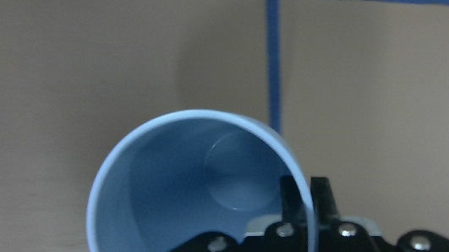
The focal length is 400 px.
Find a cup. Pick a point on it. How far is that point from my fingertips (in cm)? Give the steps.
Where the fingertips would meet: at (305, 199), depth ~ 15.9 cm
Cup: at (194, 172), depth ~ 22.0 cm
Forward = object depth - fingertip depth = 22.0 - 15.9 = 6.1 cm
Right of the fingertips ~ -5.7 cm
Down from the fingertips ~ -0.1 cm
Total distance = sqrt(forward**2 + right**2 + down**2) = sqrt(6.1**2 + (-5.7)**2 + (-0.1)**2) = 8.3 cm
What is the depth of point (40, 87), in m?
0.243
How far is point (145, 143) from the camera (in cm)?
17.0
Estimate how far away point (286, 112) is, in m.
0.292
